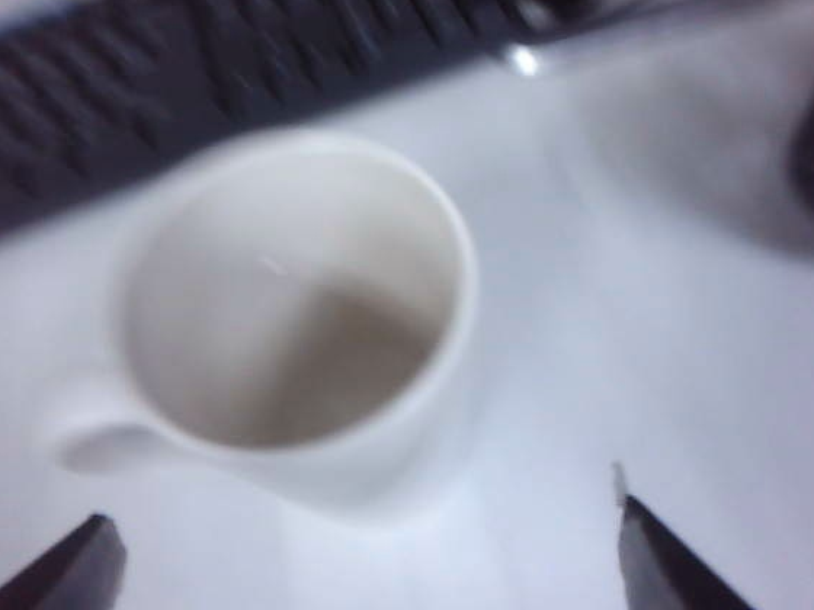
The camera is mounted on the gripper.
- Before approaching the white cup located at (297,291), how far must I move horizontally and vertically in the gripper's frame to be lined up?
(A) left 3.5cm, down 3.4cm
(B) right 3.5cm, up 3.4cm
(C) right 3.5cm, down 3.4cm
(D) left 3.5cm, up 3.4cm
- A
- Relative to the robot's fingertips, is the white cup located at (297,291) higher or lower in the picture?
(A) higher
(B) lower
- A
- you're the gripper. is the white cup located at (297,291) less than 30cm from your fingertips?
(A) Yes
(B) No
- A
